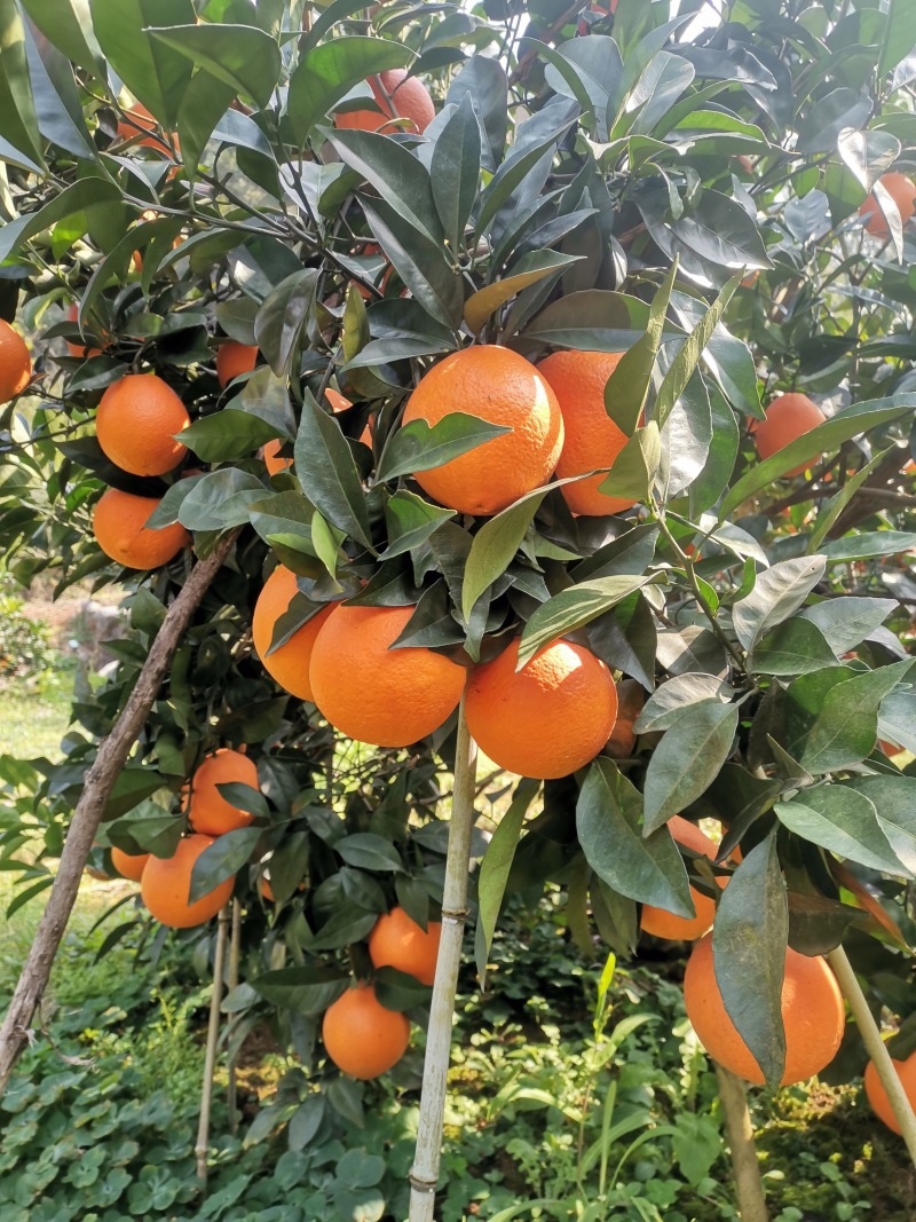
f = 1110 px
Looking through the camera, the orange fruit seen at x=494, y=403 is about 20 inches away.
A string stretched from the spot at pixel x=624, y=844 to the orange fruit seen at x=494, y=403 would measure 9 inches.
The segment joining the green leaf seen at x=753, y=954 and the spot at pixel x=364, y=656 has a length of 9 inches.
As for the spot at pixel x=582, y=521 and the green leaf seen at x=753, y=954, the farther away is the spot at pixel x=582, y=521.
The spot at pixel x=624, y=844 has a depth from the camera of 21 inches.
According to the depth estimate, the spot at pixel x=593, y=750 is 22 inches from the camera.
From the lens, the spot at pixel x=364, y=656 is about 21 inches away.
